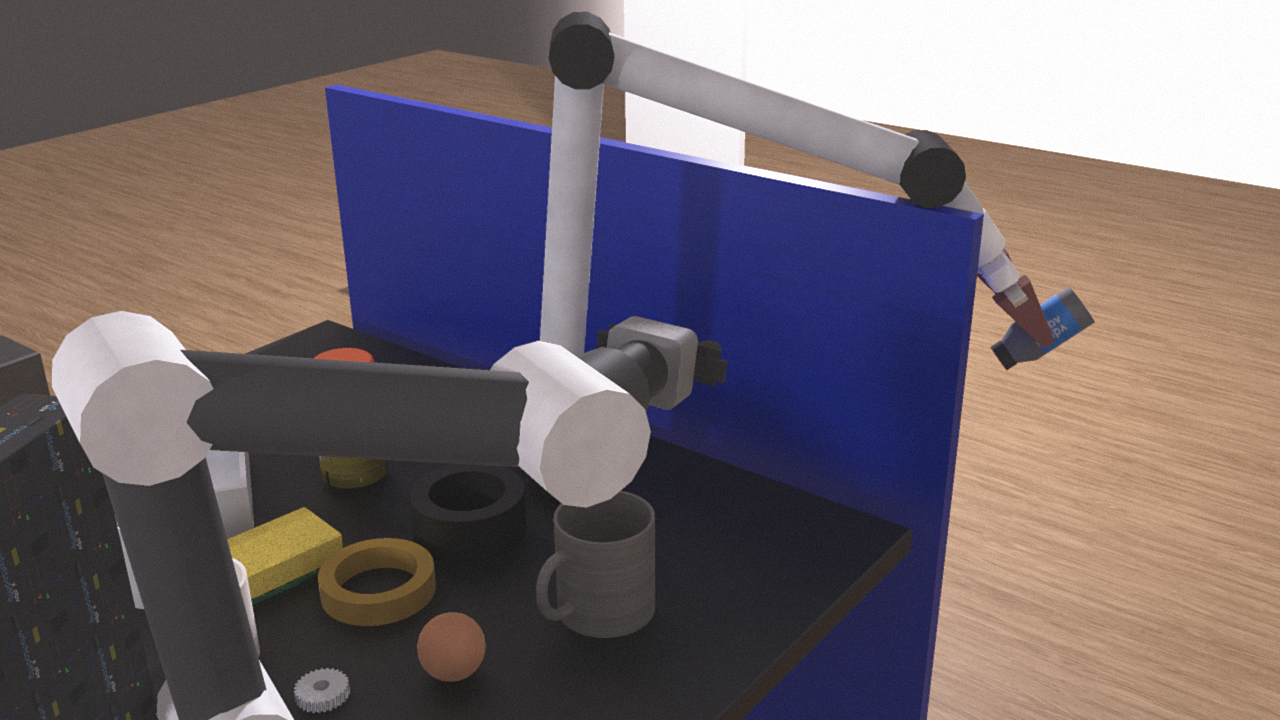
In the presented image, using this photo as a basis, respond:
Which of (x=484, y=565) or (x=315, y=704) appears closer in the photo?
(x=315, y=704)

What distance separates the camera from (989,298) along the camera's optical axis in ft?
12.357

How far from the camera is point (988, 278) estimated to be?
4.000 ft

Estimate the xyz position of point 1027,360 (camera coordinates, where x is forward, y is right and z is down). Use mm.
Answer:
(1294, 400, 1)

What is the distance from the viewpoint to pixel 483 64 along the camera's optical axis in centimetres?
681.9

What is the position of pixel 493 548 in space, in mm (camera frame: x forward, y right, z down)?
(1215, -142, 183)

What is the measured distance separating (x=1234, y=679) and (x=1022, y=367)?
126.2 centimetres

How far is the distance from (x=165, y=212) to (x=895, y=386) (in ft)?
12.788

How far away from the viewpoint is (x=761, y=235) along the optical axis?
1.311 meters

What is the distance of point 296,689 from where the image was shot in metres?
1.034

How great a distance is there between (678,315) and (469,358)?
1.231 ft

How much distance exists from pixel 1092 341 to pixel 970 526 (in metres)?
1.086

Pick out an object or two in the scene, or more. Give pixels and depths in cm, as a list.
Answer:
- mug (602, 571): 107.7 cm
- sponge (284, 552): 117.2 cm

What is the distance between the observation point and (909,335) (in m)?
1.243

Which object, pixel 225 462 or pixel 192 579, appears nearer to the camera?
pixel 192 579

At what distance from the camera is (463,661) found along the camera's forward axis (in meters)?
1.029

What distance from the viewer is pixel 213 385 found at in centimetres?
73.1

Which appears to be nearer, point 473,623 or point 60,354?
point 60,354
